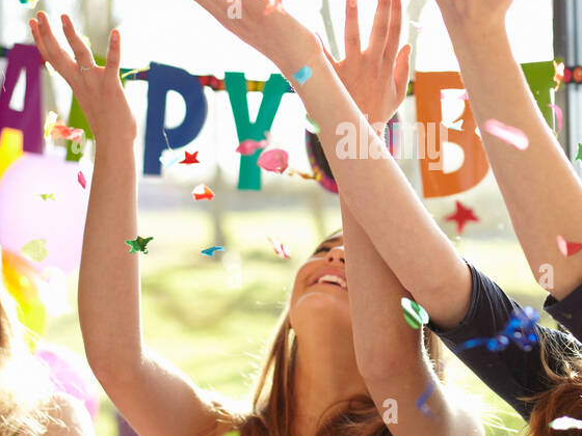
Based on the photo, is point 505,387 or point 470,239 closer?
point 505,387

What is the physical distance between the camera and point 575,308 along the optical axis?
1232 millimetres

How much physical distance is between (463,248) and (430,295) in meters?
0.96

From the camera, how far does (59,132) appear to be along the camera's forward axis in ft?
7.41

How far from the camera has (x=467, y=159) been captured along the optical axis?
1.89 m

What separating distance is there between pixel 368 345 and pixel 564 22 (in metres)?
0.94

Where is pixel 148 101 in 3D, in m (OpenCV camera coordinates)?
(-0.25, -0.20, 2.06)

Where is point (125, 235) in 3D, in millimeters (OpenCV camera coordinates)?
(-225, 23, 1634)

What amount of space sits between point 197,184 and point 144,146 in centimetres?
66

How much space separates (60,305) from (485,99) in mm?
1278

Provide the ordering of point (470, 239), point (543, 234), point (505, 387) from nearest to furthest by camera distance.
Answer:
point (543, 234), point (505, 387), point (470, 239)

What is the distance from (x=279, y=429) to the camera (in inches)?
65.9

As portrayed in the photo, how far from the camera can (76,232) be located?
7.40ft

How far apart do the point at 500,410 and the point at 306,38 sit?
4.28 feet

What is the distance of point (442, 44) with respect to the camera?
2196 mm

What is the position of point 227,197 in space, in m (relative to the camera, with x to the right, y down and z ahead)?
(-0.15, -0.05, 2.74)

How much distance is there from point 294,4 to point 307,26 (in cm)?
94

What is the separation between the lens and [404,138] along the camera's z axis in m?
2.36

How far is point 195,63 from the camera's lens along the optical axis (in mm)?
2529

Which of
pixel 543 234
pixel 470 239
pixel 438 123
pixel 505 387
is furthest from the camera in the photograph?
pixel 470 239

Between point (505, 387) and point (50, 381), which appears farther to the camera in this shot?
point (50, 381)

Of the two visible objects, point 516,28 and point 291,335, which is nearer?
point 291,335

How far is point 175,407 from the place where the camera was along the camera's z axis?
168 cm
